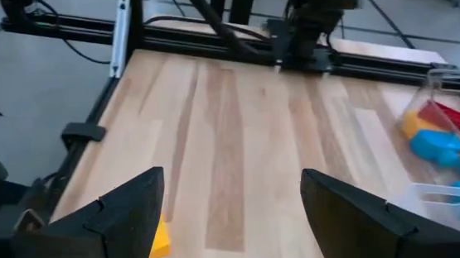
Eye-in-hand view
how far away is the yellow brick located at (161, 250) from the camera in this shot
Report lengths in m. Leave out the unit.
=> 0.292
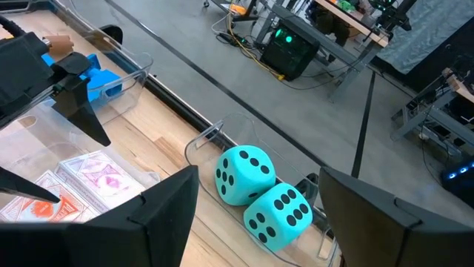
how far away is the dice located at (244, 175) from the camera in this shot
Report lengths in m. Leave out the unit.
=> 0.382
